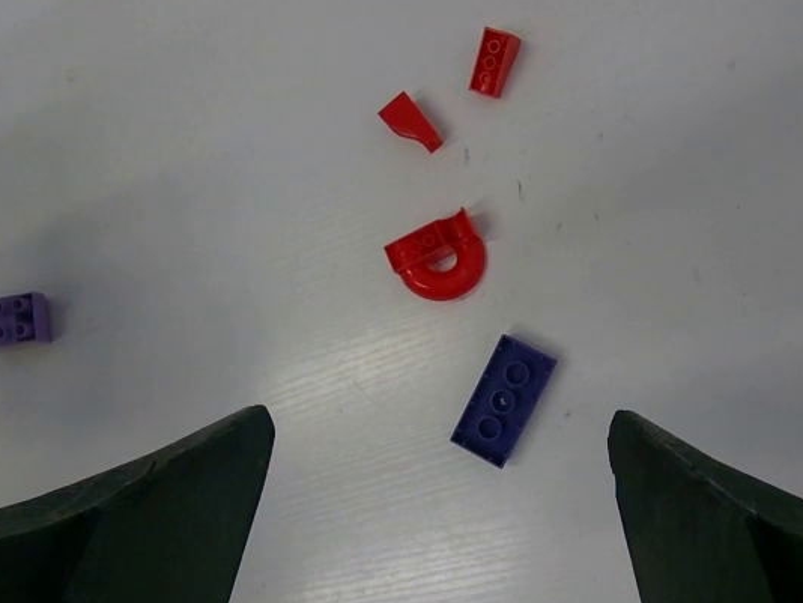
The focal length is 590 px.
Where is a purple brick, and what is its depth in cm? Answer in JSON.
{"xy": [14, 319], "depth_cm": 37.3}
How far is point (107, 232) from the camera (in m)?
0.379
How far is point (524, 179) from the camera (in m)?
0.320
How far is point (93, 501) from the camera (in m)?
0.087
